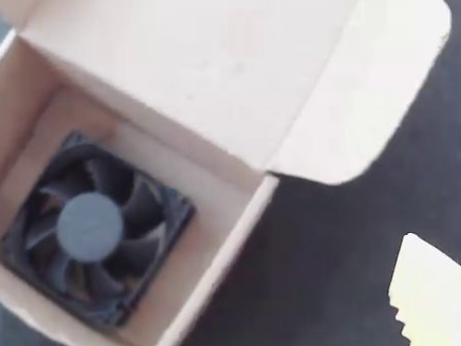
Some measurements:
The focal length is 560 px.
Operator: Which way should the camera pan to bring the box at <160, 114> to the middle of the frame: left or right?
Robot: left
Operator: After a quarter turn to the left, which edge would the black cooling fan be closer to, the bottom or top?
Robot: bottom
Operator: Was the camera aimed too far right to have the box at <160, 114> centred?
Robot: yes
